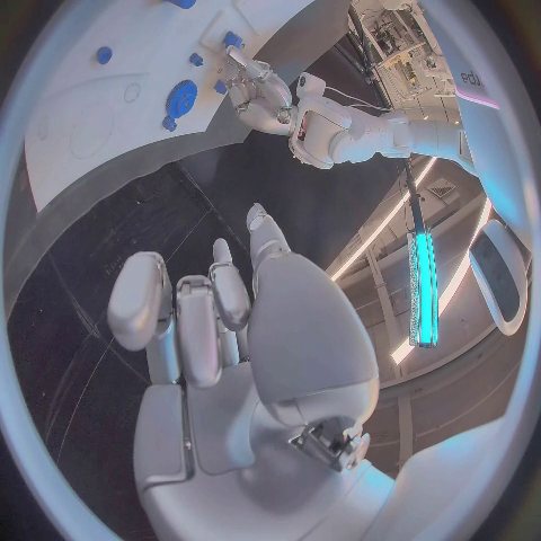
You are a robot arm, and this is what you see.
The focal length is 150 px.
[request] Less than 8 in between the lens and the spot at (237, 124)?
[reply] no
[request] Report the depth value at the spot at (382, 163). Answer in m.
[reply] Somewhere near 1.042 m.
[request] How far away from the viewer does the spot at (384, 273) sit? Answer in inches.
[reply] It's about 95.7 in away.
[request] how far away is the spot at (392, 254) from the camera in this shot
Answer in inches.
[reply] About 96.0 in.
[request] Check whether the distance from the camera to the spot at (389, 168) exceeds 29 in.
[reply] yes
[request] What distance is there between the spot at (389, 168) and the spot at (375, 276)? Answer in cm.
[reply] About 166.8 cm apart.
